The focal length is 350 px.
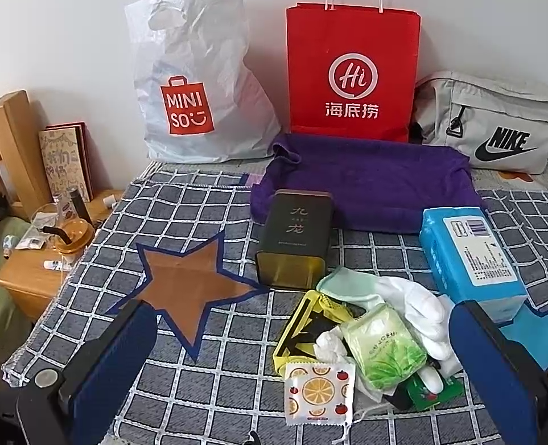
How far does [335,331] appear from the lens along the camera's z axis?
0.330m

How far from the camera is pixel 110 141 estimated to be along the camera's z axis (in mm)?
831

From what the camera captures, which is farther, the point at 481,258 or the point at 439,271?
the point at 439,271

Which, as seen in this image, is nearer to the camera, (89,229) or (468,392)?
(468,392)

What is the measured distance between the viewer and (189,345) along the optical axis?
14.06 inches

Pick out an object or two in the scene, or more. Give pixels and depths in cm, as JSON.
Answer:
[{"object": "checked cloth", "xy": [196, 218], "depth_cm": 52.3}]

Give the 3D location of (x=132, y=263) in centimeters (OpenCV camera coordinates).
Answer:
(-19.4, 5.7, 45.1)

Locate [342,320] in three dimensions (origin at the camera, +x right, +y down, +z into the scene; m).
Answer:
(0.071, 0.104, 0.353)

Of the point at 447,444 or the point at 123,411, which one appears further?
the point at 123,411

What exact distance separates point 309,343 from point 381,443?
0.410ft

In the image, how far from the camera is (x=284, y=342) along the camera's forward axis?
336 mm

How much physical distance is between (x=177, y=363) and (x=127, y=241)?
21.3cm

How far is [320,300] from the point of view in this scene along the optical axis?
0.369m

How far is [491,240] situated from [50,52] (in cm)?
100.4

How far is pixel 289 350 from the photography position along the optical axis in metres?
0.328

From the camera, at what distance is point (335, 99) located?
1.923 feet

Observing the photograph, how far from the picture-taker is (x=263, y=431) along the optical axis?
28.2 cm

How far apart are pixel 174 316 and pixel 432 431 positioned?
0.303 metres
